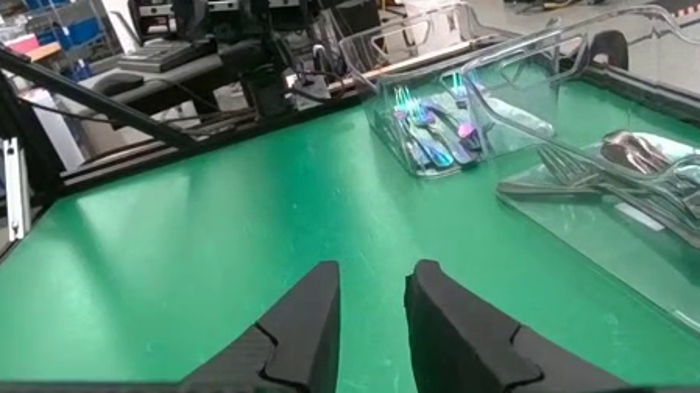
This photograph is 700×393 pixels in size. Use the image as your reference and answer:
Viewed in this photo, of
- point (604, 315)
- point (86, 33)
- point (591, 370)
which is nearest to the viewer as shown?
point (591, 370)

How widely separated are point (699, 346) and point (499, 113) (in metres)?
0.275

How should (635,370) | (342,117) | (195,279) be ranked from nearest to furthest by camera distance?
(635,370)
(195,279)
(342,117)

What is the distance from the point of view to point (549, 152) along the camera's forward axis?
1.517 ft

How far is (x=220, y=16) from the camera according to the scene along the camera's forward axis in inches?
21.06

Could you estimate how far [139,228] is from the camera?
1.854ft

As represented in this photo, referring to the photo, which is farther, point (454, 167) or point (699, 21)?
point (699, 21)

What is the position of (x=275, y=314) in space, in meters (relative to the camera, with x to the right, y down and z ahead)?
(-0.012, 0.018, 0.077)

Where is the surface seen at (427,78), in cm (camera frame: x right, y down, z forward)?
(10.7, -16.3, 70.4)

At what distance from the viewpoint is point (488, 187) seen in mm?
445

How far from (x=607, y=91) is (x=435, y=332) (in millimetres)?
560

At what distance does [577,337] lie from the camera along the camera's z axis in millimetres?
282

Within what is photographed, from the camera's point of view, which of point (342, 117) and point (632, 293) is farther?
point (342, 117)

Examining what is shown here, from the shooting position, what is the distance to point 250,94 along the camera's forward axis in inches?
29.57

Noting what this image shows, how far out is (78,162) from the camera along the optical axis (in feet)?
2.691

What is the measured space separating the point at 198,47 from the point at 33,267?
2.327ft

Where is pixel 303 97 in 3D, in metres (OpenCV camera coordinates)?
(-0.072, -0.151, 0.769)

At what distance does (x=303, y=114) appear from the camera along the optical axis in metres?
0.740

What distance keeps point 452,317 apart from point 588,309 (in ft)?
0.831

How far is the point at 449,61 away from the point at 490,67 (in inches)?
12.04

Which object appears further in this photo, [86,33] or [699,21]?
[86,33]

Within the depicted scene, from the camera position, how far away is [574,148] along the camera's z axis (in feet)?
1.464
